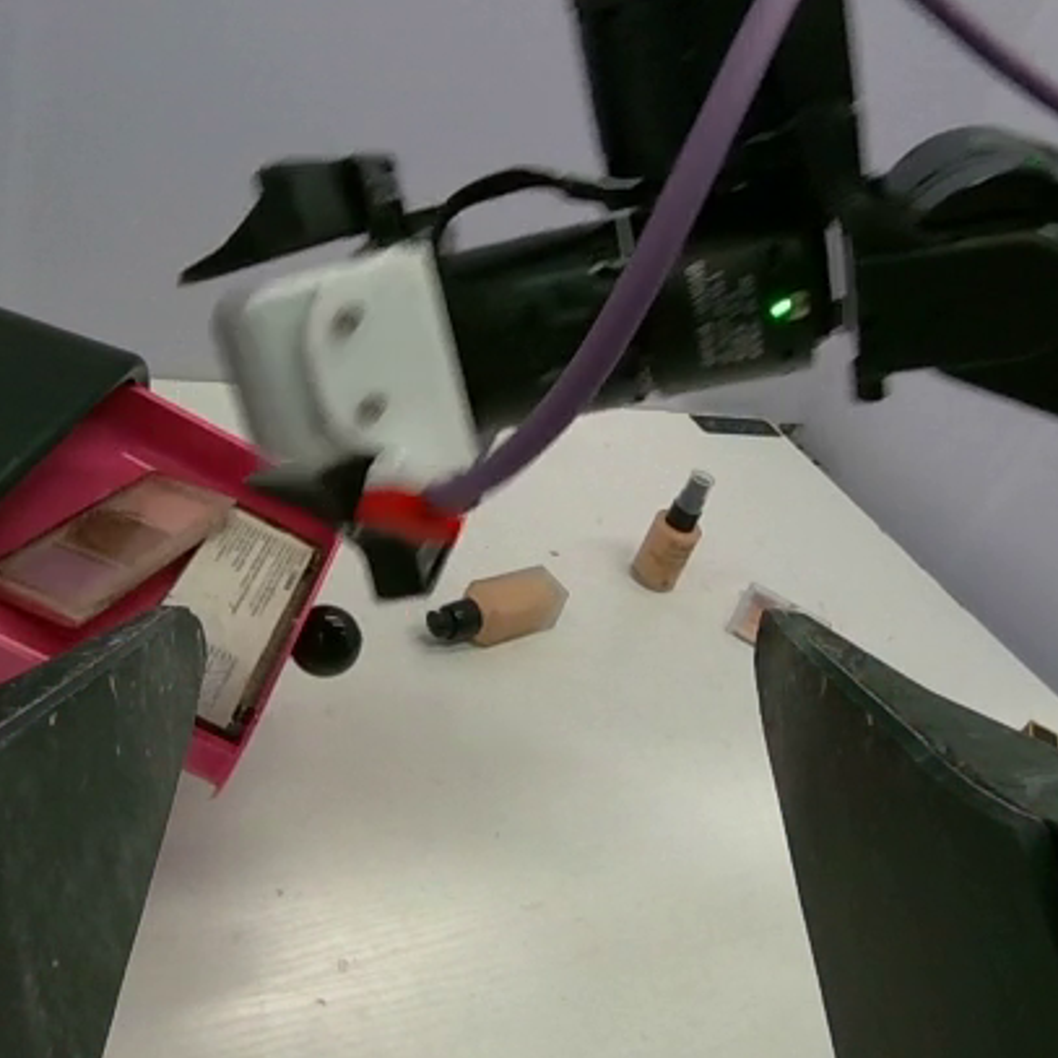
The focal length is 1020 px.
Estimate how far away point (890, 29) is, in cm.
85.9
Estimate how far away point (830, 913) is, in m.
0.12
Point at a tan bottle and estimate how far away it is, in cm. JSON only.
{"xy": [671, 539], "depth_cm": 74.8}
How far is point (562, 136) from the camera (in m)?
0.80
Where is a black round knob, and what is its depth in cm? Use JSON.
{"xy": [331, 638], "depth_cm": 42.5}
